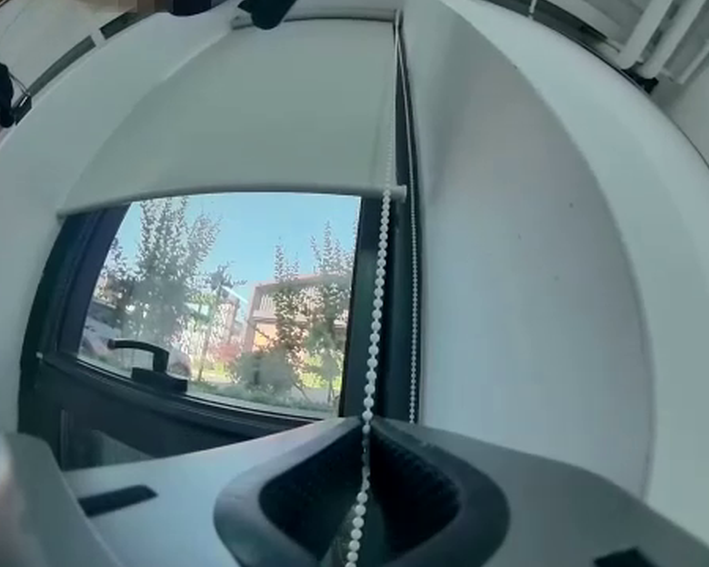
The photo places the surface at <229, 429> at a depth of 25 cm.
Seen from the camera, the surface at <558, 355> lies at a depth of 7 cm.
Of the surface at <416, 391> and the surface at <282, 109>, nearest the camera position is the surface at <416, 391>.
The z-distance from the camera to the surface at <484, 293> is 13 cm.
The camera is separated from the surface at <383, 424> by 9 cm.
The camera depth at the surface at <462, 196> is 18 cm.
